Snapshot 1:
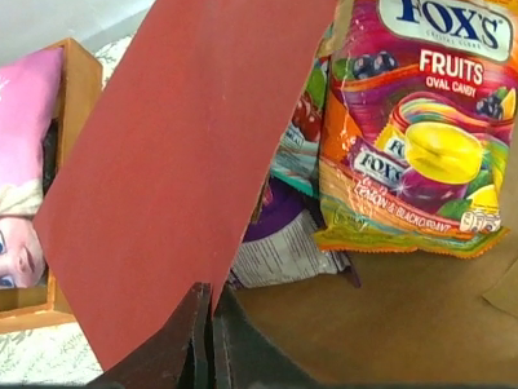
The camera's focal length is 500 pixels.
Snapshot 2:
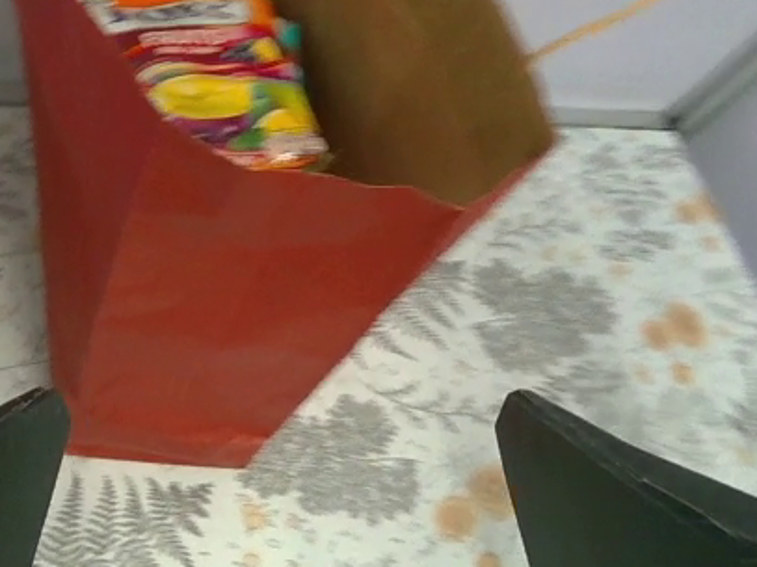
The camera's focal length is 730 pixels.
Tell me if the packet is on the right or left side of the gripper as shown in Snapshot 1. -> right
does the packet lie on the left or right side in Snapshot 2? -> left
